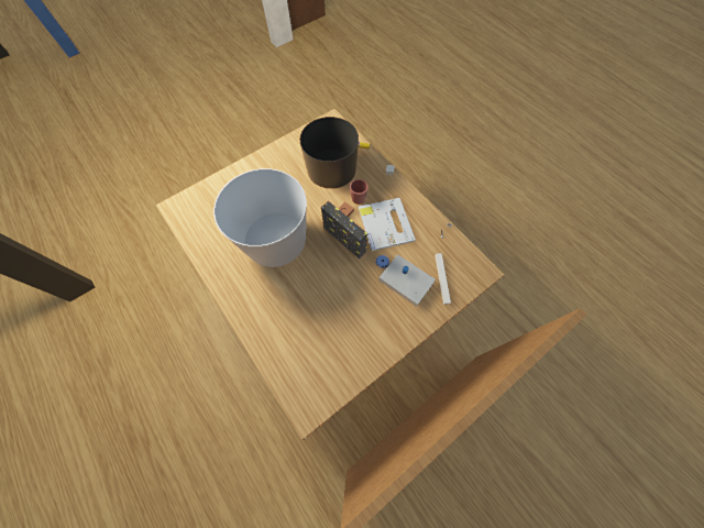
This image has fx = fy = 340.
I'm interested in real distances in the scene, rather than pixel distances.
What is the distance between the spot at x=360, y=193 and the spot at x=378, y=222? 12.6 centimeters
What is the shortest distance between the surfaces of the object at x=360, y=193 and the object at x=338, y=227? 9.5 centimeters
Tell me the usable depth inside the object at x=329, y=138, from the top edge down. 13.3 centimeters
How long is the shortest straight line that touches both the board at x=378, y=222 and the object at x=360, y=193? 1.1 centimeters
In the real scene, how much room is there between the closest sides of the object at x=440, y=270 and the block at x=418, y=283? 1.7 centimeters
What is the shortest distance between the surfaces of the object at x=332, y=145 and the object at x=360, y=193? 3.7 centimeters
